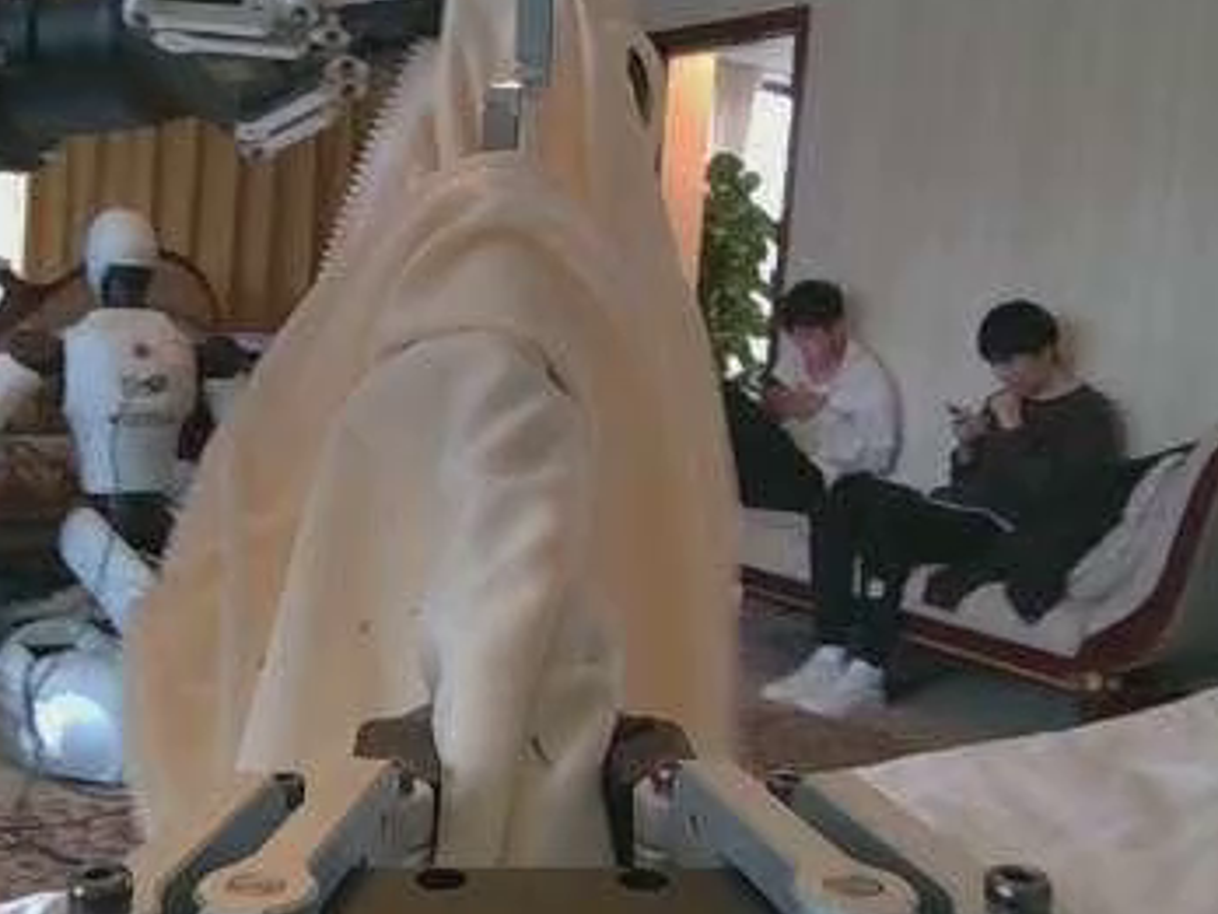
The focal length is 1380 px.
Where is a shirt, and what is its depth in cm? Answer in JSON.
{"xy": [852, 432], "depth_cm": 446.1}
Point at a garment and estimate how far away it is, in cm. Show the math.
Pixel: (873, 527)
Edges: (815, 623), (929, 499)
Size in pixels = √((929 − 815)² + (623 − 499)²) = 168 px
True size ≈ 44.9 cm
Distance = focal length × true size ÷ size in pixels = 1380 × 44.9 ÷ 168 = 368.8 cm
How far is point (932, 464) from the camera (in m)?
4.375
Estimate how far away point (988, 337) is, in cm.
386.0
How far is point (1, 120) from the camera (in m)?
0.437
